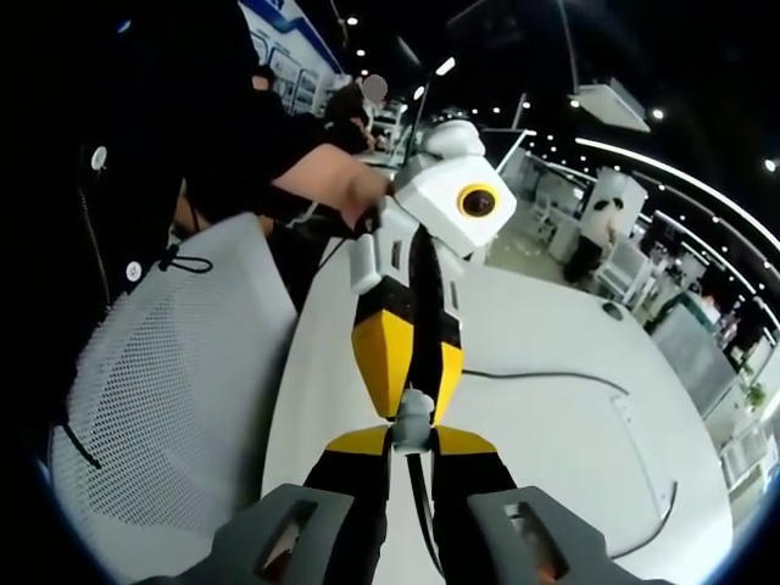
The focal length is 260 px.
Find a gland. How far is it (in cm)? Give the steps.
Position in the image: (414, 418)
Edges: (394, 419), (430, 423)
Apparent size = √((430 − 394)² + (423 − 419)²) = 36 px
True size ≈ 1.6 cm
Depth = focal length × true size / apparent size = 260 × 1.6 / 36 = 11.6 cm
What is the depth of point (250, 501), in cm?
16.9
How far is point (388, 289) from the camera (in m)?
0.131
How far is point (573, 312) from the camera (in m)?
0.613
